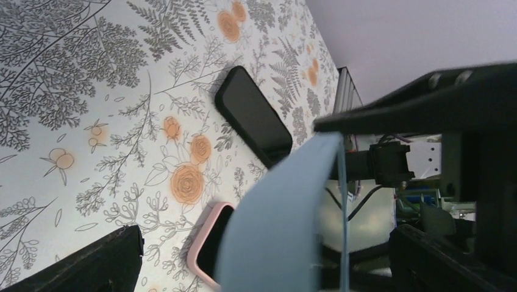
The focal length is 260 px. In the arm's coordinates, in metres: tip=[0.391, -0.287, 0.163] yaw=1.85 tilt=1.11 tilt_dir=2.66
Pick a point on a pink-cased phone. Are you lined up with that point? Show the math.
Pink-cased phone: pixel (200, 239)
Where the gripper would land if lowered straight down: (91, 230)
Error right in the image ~ 0.093 m
Error up in the image ~ -0.011 m
Image right, in the arm's axes = (cos(yaw), sin(yaw)) = (cos(1.85), sin(1.85)) = (-0.276, 0.961)
Image up, in the arm's axes = (-sin(yaw), cos(yaw)) = (-0.961, -0.276)
Move = error right * image right + error up * image up = 0.093 * (-0.276, 0.961) + (-0.011) * (-0.961, -0.276) = (-0.015, 0.092) m
Goal = tip + move = (0.391, -0.287) + (-0.015, 0.092) = (0.376, -0.195) m
Length of the move = sqrt((-0.015)**2 + 0.092**2) = 0.093 m
Lined up (within 0.02 m)? 0.093 >= 0.02, so no
